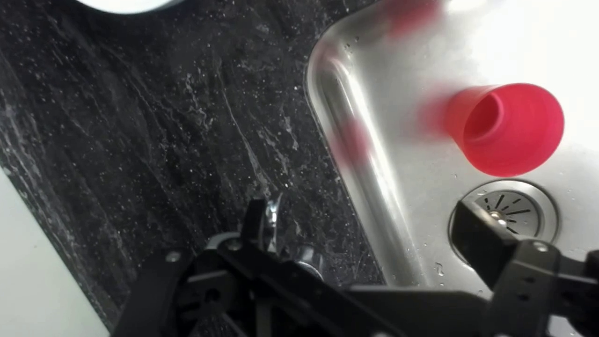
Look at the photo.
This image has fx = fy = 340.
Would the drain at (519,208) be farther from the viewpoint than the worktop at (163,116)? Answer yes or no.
yes

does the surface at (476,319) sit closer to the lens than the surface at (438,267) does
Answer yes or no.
yes

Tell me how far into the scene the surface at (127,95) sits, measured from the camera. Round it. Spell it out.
twenty-five centimetres

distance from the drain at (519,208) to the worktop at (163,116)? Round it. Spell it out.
thirty-nine centimetres

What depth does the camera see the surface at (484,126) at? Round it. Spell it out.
thirty-six centimetres

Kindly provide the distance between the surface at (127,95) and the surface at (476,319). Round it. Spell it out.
twenty-five centimetres

